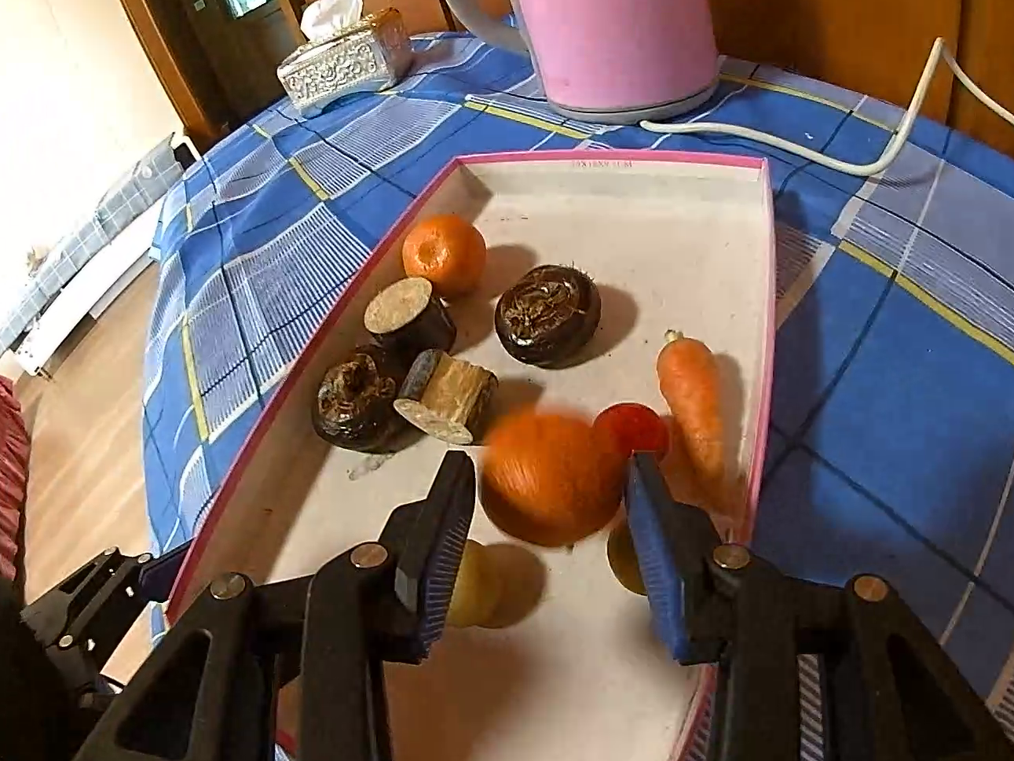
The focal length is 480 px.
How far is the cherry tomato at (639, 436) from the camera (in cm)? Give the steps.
Actual size ≈ 2.3 cm
Endpoints: (611, 405), (660, 458)
Size in pixels = √((660 - 611)² + (458 - 405)²) = 72 px
Depth = focal length · actual size / size in pixels = 480 · 2.3 / 72 = 15.3 cm
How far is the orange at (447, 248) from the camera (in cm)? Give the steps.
Actual size ≈ 3.4 cm
Endpoints: (428, 280), (466, 220)
Size in pixels = √((466 - 428)² + (280 - 220)²) = 71 px
Depth = focal length · actual size / size in pixels = 480 · 3.4 / 71 = 23.0 cm
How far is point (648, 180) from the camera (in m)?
0.249
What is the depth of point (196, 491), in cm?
20.2
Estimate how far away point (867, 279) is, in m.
0.196
